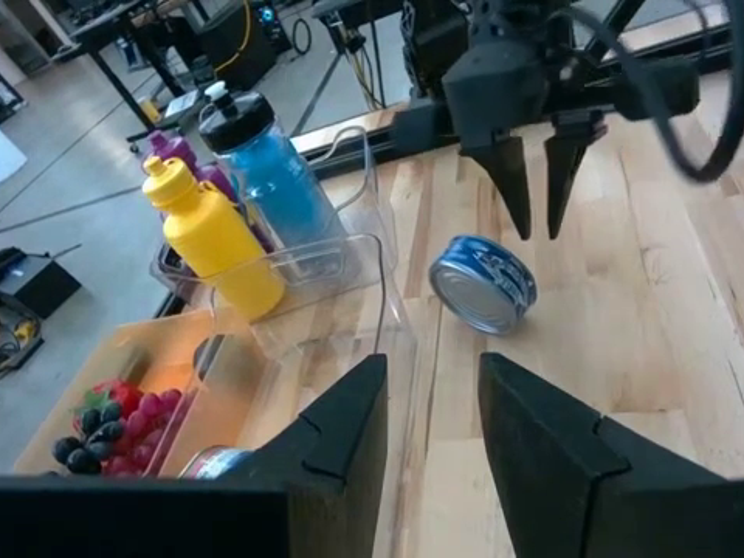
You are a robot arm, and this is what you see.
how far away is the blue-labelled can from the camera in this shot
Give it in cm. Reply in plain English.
From the viewpoint of this photo, the blue-labelled can is 37.5 cm away.
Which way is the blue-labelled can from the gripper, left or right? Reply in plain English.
Horizontally, the blue-labelled can is offset from the gripper to the right.
